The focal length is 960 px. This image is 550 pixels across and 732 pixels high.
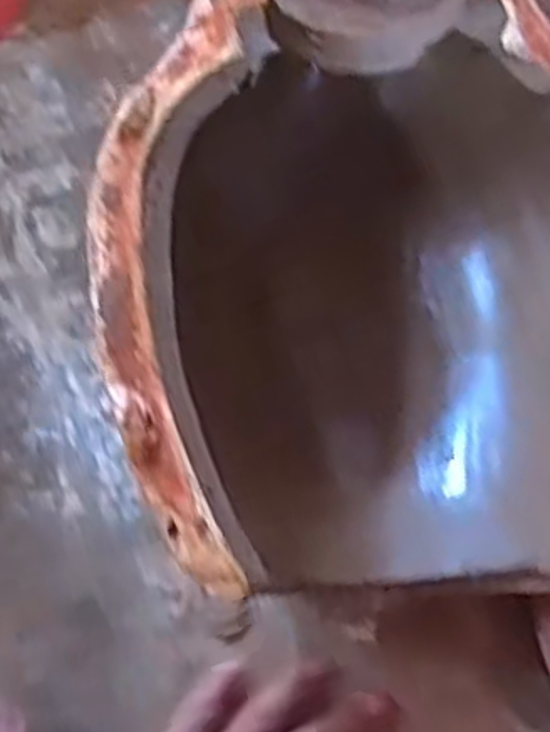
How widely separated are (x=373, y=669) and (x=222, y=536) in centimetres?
16.0

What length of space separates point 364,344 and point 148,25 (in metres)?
0.31

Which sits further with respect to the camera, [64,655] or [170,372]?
[64,655]

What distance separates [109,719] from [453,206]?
1.190 ft

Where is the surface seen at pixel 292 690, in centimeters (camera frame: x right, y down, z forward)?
(0.9, 17.8, 53.8)

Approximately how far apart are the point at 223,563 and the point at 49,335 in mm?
222

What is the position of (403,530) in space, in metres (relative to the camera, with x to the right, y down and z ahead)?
(0.068, 0.088, 0.531)

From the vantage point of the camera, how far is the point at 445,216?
607 mm

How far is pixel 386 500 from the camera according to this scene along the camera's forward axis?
54.2cm

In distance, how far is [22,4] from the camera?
669 millimetres

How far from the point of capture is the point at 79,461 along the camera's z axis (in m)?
0.58

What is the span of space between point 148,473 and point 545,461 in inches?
8.05

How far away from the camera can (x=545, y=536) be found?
0.49 meters

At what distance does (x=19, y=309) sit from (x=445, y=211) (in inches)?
10.92

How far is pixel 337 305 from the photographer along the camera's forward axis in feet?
1.86

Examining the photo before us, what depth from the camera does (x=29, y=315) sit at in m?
0.60

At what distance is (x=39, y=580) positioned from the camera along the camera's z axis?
0.55 metres

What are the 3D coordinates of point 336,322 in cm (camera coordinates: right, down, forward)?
(3.5, -2.6, 56.6)

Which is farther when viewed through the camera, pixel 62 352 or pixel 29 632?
pixel 62 352

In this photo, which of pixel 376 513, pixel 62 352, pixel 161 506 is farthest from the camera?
pixel 62 352

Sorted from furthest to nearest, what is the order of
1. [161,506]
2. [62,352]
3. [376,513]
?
1. [62,352]
2. [376,513]
3. [161,506]

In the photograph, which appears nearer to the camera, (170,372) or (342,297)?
(170,372)

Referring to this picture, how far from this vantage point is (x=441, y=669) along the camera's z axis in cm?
56.6
